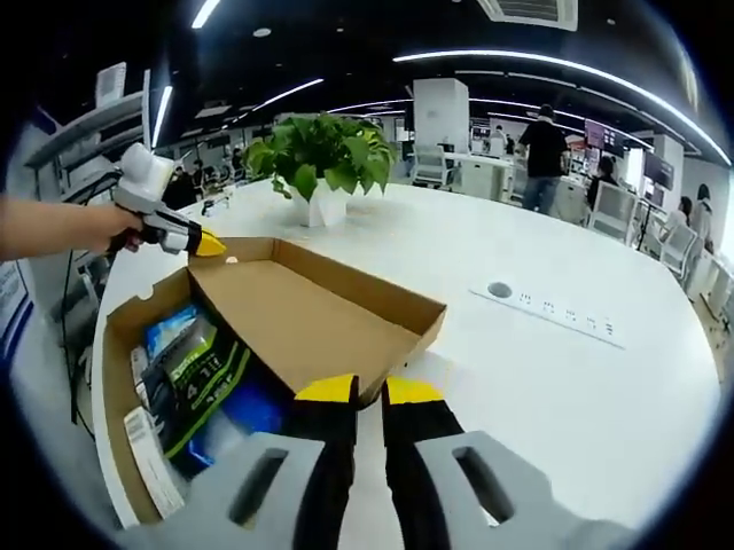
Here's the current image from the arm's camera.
Question: What is the true 3D distance from the spot at <227, 393> to the power strip at <569, 315>?
Answer: 16.9 inches

Question: What's the camera's distance to the power strip at <569, 315>?
Answer: 10.6 inches

Question: Distance of the round table socket at <499, 291> from the lens?
Answer: 13.3 inches

